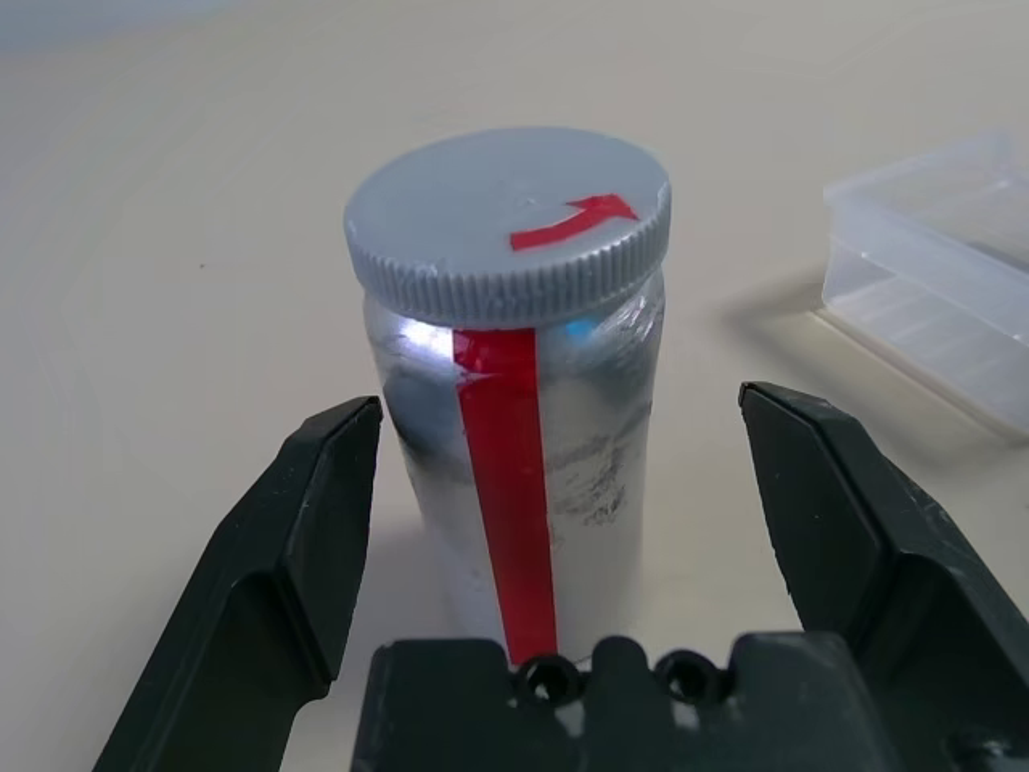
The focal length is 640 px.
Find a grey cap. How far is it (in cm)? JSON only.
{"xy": [505, 229], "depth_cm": 8.2}
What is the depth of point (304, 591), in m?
0.08
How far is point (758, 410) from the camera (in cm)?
11.7
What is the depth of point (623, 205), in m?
0.09
